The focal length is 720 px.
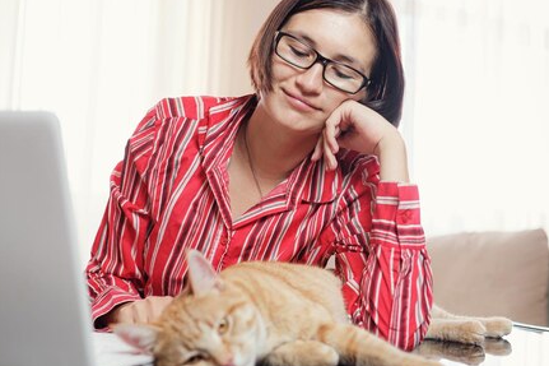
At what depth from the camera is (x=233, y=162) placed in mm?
1375

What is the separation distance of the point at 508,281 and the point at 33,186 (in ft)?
6.72

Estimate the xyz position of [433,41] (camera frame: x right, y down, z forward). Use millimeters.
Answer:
(824, -732, 3684)

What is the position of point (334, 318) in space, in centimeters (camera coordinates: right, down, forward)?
(7, 17, 88)

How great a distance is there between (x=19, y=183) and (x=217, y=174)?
2.16 ft

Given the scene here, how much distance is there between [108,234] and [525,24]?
10.7ft

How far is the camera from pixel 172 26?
124 inches

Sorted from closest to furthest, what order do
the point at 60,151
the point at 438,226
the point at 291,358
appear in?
the point at 60,151 → the point at 291,358 → the point at 438,226

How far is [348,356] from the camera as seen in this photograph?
77 cm

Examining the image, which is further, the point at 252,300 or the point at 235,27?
the point at 235,27

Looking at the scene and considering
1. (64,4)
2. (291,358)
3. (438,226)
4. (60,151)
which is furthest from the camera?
(438,226)

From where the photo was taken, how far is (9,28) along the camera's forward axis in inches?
113

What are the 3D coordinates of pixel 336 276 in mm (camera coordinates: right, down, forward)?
(101, 151, 1165)

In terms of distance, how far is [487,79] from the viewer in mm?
3783

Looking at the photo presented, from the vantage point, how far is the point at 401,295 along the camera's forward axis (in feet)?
3.40

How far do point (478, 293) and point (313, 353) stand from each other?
1814 mm

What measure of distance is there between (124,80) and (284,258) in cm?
200

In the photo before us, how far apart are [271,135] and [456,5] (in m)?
2.72

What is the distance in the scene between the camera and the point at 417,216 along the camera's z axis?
3.57 feet

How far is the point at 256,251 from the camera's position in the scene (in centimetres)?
126

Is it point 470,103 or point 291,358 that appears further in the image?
point 470,103

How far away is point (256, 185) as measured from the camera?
1.36 meters

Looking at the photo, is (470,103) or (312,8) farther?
(470,103)
